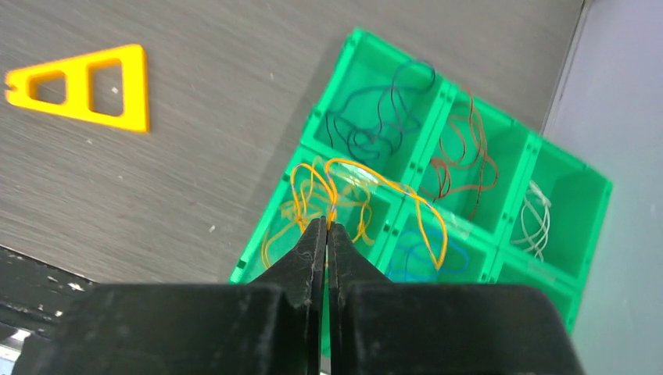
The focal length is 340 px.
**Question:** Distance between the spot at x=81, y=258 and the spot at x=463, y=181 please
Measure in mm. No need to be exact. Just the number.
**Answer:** 451

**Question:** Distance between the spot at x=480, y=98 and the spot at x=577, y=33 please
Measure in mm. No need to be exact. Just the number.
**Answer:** 217

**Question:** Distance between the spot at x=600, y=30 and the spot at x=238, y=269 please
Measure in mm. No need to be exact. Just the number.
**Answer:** 633

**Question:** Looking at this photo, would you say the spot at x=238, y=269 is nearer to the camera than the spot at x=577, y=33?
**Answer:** Yes.

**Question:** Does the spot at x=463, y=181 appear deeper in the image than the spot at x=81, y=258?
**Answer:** Yes.

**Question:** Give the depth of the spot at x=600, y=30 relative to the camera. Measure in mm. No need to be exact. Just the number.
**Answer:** 522

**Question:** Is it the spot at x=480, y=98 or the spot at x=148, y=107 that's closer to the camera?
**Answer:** spot at x=148, y=107

